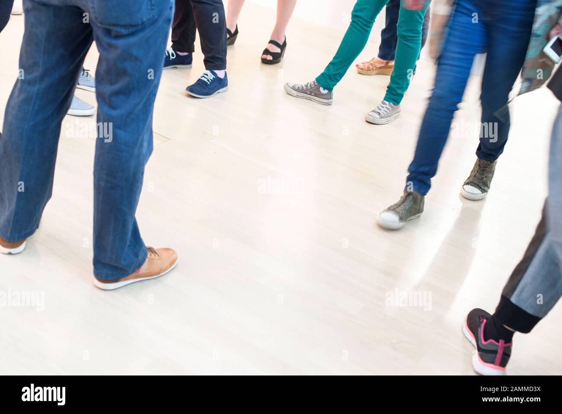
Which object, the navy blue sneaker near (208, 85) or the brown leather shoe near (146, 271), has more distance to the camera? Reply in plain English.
The navy blue sneaker is the more distant one.
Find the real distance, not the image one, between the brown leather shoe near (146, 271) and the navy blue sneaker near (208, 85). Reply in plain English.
About 145 centimetres, straight-line.
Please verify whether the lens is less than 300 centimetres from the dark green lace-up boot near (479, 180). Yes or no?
No.
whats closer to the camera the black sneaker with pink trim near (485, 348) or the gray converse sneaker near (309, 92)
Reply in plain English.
The black sneaker with pink trim.
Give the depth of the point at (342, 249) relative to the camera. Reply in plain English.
Looks like 345 centimetres.
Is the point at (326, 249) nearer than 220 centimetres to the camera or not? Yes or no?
No.
